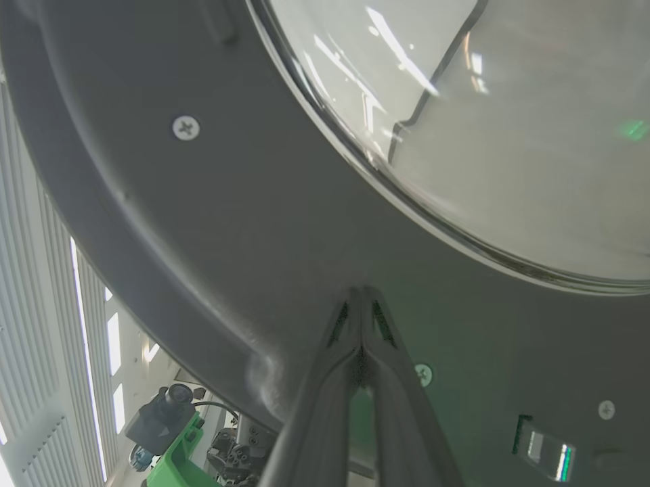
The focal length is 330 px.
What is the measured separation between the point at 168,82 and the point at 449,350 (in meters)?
0.114

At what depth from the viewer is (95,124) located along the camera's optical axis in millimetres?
96

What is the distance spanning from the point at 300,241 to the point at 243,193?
0.82 inches

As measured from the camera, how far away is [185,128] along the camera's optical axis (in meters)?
0.098

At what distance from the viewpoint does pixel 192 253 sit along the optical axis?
9.3 cm

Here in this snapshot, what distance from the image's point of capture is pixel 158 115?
0.313 ft

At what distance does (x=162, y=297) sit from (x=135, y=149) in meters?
0.041

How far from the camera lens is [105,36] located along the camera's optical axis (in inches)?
3.79

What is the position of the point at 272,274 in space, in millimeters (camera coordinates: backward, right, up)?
(-94, -15, -9)

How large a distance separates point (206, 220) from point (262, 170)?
0.86 inches

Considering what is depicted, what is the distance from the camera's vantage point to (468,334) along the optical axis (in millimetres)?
103

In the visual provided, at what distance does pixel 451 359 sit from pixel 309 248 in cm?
5.8

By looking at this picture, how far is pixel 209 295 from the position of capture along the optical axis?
0.093 m

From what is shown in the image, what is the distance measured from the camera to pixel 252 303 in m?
0.093

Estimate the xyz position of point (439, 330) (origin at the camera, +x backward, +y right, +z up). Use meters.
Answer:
(-0.103, 0.036, -0.028)

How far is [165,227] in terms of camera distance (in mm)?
92

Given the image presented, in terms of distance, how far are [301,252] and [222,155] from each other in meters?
0.035

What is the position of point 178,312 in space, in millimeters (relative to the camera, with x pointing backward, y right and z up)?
(-88, -38, -18)
